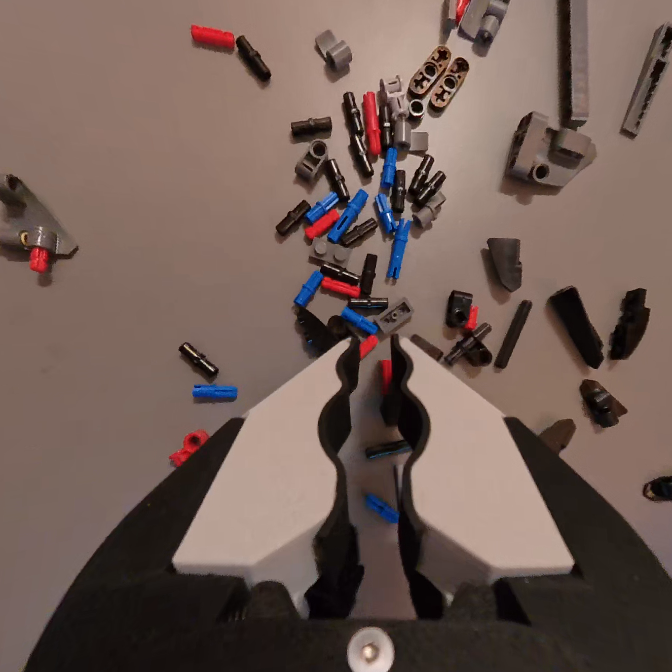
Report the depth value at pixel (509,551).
Around 5.9 cm

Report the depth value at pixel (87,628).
Around 5.4 cm

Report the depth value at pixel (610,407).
Around 16.0 cm

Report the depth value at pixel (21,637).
Around 15.1 cm

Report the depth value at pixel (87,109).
Around 17.1 cm

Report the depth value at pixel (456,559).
Around 6.1 cm

